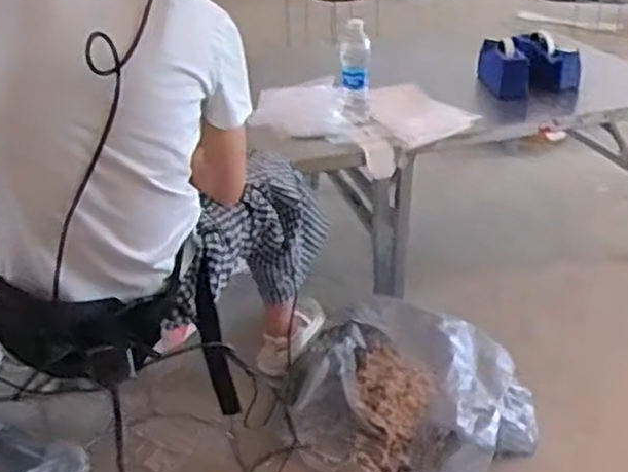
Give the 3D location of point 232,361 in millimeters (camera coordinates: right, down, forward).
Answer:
(-124, 191, 1137)

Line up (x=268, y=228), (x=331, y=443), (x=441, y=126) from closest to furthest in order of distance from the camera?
(x=268, y=228), (x=331, y=443), (x=441, y=126)

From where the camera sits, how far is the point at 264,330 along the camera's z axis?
155.5 cm

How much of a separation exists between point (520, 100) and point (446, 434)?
0.823m

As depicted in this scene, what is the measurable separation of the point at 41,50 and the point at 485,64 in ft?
3.980

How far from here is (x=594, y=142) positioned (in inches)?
80.70

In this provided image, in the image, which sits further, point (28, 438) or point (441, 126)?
point (441, 126)

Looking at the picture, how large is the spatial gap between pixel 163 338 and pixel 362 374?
575 millimetres

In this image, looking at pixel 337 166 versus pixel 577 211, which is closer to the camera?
pixel 337 166

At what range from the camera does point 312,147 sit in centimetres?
162.3

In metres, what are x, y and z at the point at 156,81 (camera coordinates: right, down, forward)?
(-0.195, -0.191, 0.913)

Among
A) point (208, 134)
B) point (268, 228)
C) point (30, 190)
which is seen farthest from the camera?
point (268, 228)

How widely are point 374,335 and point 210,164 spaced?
2.104ft

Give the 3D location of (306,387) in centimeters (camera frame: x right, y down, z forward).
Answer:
(-1.4, 29.6, 146.5)

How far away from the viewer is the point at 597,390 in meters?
1.518

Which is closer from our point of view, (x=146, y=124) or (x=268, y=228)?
(x=146, y=124)

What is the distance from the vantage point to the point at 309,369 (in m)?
1.483

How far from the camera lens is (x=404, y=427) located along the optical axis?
55.89 inches

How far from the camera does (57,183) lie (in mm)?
889

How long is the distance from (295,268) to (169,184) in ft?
1.850

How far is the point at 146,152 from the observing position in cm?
93.5

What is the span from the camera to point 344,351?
59.76 inches

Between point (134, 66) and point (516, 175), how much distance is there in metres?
1.610
